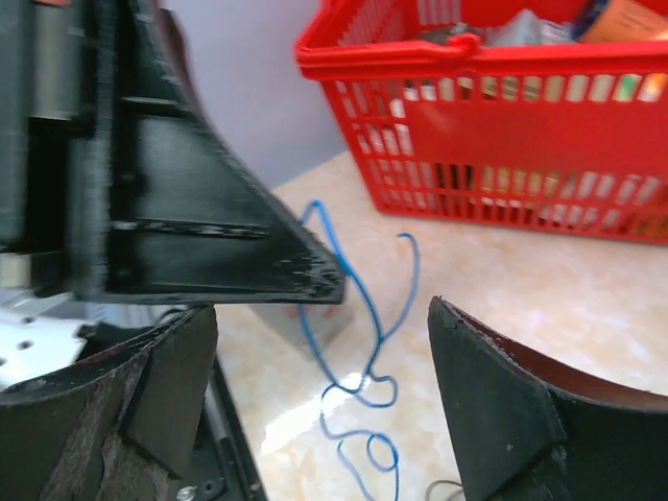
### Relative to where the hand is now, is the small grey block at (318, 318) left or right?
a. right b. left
b.

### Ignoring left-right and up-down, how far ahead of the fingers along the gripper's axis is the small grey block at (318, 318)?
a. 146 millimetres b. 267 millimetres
a.

